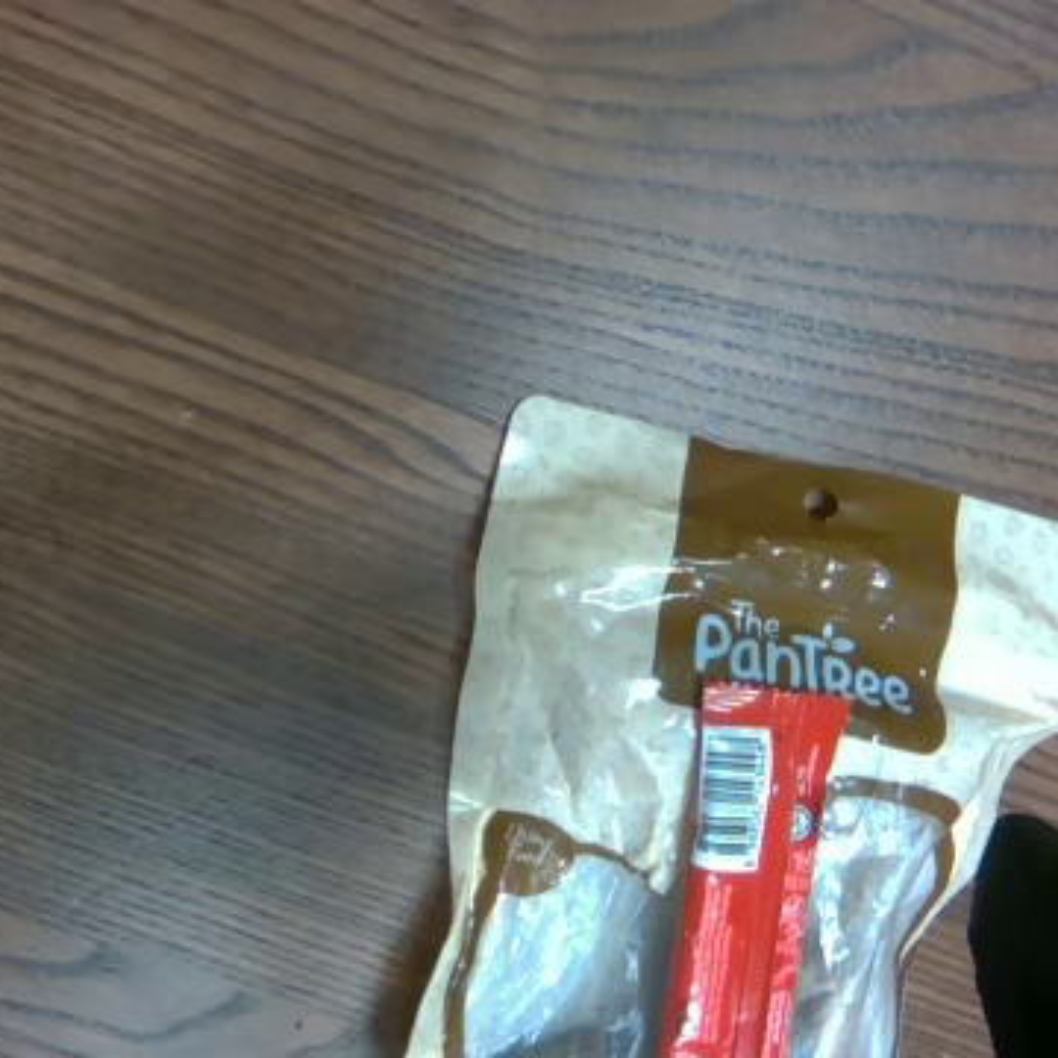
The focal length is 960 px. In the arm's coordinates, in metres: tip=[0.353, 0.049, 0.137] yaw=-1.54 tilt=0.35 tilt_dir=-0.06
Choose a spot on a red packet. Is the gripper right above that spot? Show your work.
Red packet: pixel (765, 730)
Spot straight below the gripper: (428, 603)
Error right in the image ~ 0.075 m
Error up in the image ~ -0.023 m
Image right, in the arm's axes = (cos(yaw), sin(yaw)) = (cos(-1.54), sin(-1.54)) = (0.031, -1.000)
Image up, in the arm's axes = (-sin(yaw), cos(yaw)) = (1.000, 0.031)
Move = error right * image right + error up * image up = 0.075 * (0.031, -1.000) + (-0.023) * (1.000, 0.031) = (-0.021, -0.076) m
New position = tip + move = (0.353, 0.049) + (-0.021, -0.076) = (0.332, -0.027) m
Length of the move = sqrt((-0.021)**2 + (-0.076)**2) = 0.079 m
Lined up (within 0.02 m)? 0.079 >= 0.02, so no
